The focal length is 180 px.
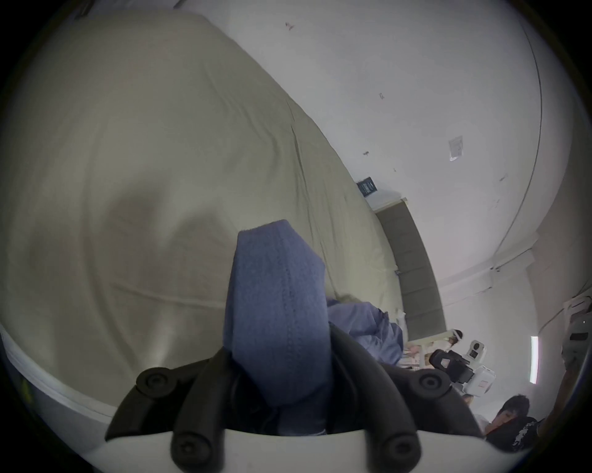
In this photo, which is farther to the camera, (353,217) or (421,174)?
(421,174)

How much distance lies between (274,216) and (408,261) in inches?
47.92

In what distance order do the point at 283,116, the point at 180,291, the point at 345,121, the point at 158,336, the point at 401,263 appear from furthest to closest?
the point at 401,263, the point at 345,121, the point at 283,116, the point at 180,291, the point at 158,336

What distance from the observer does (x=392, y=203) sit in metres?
1.426

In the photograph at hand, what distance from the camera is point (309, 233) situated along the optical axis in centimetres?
33.8

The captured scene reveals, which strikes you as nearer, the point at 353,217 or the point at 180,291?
the point at 180,291

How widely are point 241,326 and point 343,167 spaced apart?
111.7cm

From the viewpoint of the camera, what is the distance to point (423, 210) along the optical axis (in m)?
1.557

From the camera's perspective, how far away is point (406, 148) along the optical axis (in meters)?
1.026

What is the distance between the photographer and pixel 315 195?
42.9 cm

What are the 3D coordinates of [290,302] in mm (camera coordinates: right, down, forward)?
(-2, 28, 72)

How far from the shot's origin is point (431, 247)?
7.163ft

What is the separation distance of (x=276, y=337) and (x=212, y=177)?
19.2 cm

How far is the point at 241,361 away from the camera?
0.060 metres

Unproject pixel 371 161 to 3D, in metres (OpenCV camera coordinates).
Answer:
(0.565, -0.569, 1.157)

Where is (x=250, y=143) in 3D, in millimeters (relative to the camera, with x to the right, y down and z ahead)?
(-80, -164, 275)

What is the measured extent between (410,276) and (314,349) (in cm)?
128.4

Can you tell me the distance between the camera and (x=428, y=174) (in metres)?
1.177

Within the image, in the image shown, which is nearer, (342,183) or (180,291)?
(180,291)

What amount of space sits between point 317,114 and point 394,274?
112.6 cm

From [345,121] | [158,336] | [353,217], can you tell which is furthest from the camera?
[345,121]

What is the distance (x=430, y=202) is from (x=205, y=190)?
6.506 feet

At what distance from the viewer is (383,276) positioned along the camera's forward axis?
80.8cm
